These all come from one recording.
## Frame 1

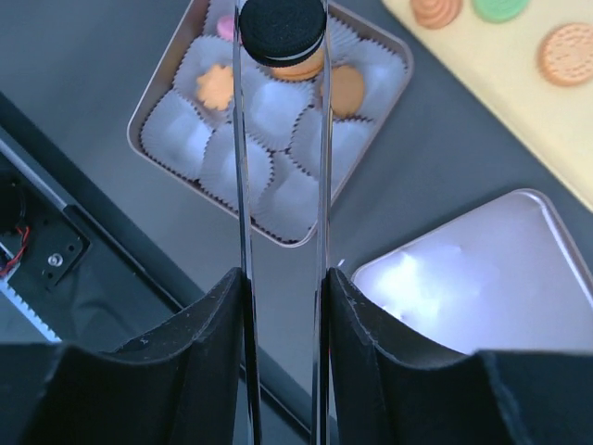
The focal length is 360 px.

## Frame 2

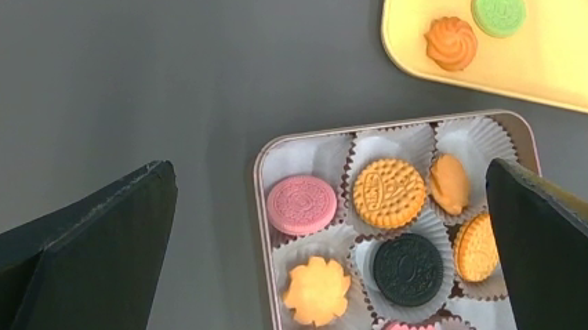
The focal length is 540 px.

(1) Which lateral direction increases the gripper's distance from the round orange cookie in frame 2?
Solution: Left.
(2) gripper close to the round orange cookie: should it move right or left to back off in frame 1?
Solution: Left.
